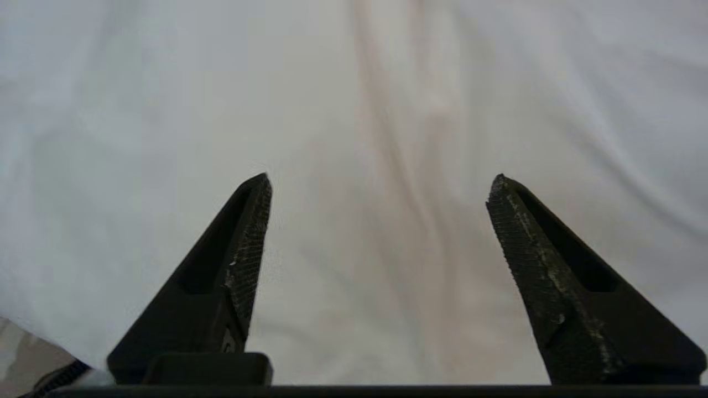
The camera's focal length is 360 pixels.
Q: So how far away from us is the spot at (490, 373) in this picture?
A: 29.4cm
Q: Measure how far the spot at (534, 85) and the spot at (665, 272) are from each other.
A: 18.8cm
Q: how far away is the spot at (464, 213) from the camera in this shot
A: 26.5cm
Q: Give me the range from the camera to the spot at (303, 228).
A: 26.7cm
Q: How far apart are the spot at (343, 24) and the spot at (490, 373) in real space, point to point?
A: 29.6cm
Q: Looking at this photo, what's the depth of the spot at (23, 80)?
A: 29.4cm
